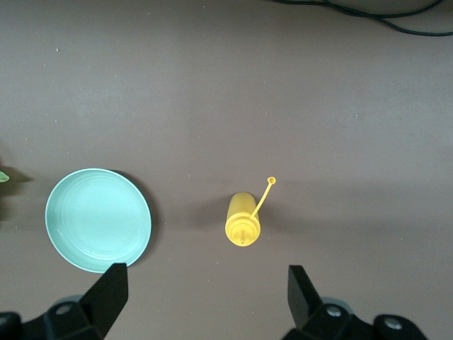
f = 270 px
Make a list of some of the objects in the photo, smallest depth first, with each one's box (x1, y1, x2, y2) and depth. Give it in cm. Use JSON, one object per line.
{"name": "yellow bottle", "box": [225, 177, 276, 246], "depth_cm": 36.1}
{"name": "turquoise plate", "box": [45, 169, 151, 273], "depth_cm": 51.9}

